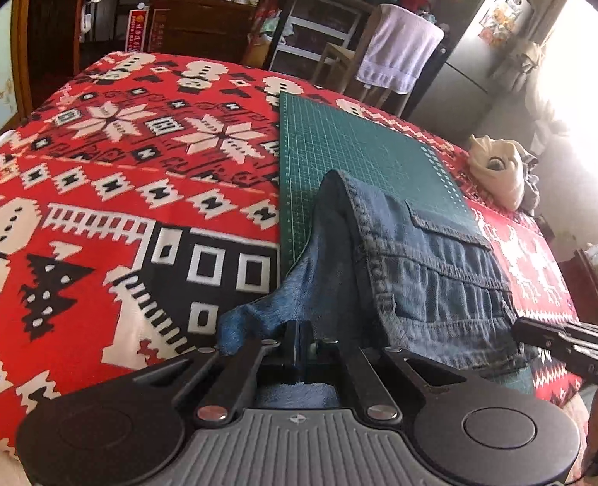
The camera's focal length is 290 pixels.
Quick one: the spot at 434,122 or the spot at 111,314, which is farther out from the camera?
spot at 434,122
Please tell me the depth of the spot at 375,303 as seen from the camera. I need it in mm. Digits only.
181
Need depth of the spot at 412,143 from the camera. I need it in mm. Digits only.
457
Does the spot at 176,67 appear deeper in the image than the spot at 182,286?
Yes
Let me know the depth of the spot at 529,320. I need it in mm. Digits only.
199
